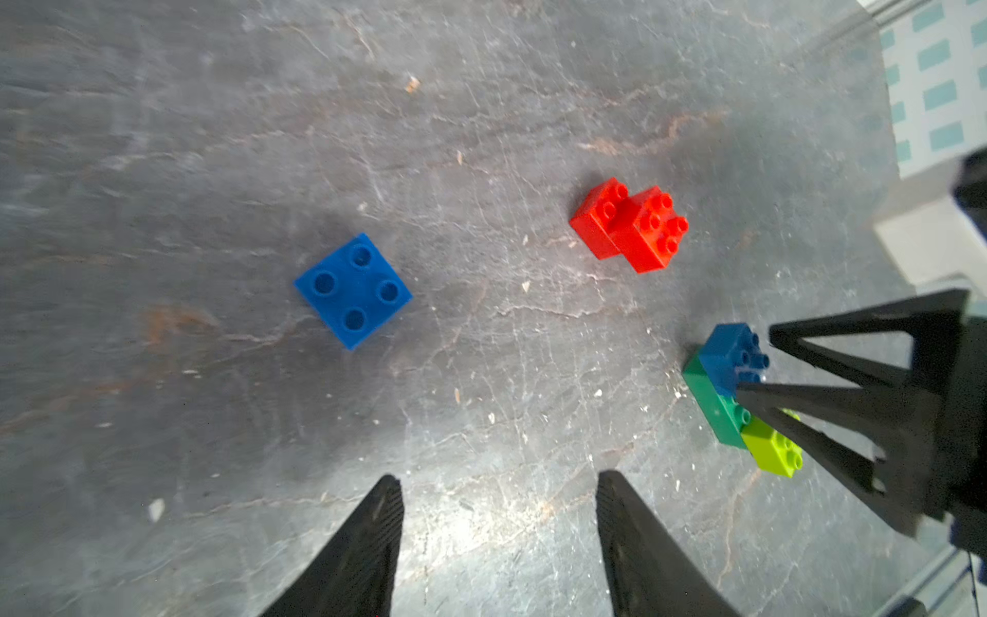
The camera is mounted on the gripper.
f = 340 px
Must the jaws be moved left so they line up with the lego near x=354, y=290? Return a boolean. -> True
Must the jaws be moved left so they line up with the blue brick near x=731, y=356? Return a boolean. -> False
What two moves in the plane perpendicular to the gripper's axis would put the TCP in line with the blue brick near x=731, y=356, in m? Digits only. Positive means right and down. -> 0.147, 0.038
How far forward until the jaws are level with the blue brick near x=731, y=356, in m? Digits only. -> 0.114
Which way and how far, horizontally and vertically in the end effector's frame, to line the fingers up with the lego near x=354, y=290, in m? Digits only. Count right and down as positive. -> -0.054, -0.031
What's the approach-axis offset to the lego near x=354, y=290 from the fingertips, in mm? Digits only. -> 58
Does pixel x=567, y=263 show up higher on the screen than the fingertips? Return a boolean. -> True
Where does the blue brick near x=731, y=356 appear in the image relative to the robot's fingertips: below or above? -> Above
